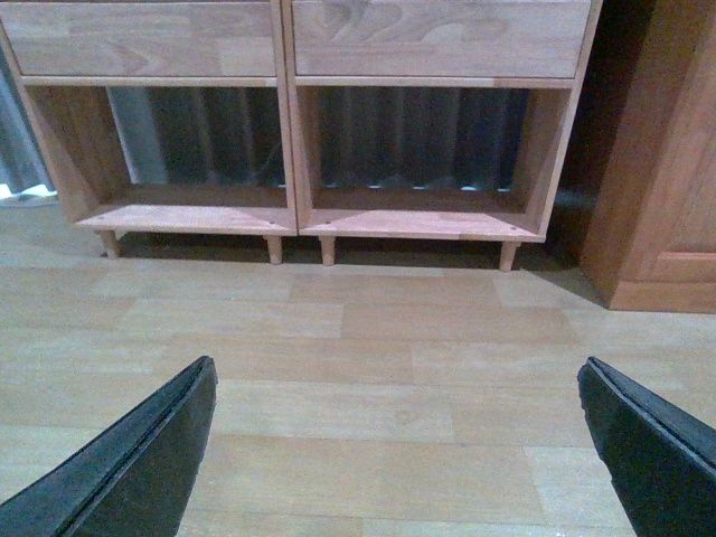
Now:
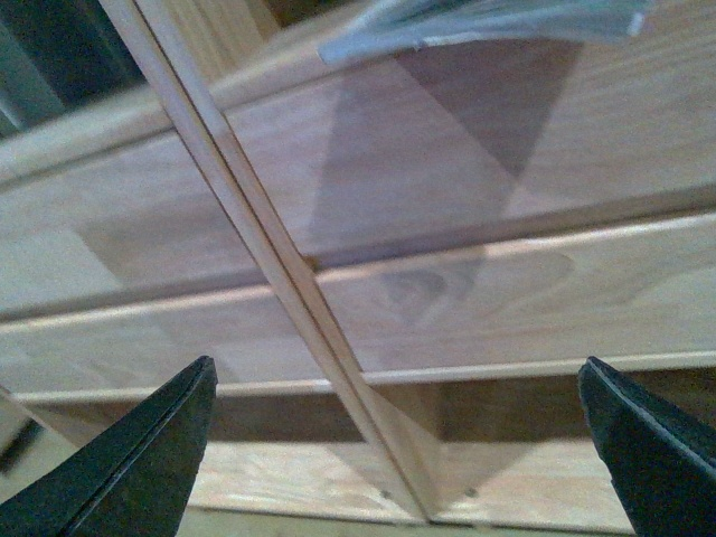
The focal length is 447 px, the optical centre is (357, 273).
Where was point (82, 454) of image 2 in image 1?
on the gripper
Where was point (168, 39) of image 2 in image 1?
out of view
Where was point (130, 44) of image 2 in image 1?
out of view
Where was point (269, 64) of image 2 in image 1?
out of view
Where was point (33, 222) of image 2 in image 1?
out of view
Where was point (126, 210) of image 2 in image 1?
out of view
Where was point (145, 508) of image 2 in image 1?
on the gripper
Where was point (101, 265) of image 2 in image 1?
out of view
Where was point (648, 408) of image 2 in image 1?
on the gripper
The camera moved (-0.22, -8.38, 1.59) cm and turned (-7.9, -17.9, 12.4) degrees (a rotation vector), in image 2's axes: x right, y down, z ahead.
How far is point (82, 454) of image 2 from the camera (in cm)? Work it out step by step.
Match in image 1: it moves with the camera, so can't triangulate
Estimated depth ≈ 6.9 cm
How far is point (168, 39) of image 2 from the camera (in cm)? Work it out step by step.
Match in image 1: out of view, so can't triangulate
Estimated depth ≈ 27.3 cm
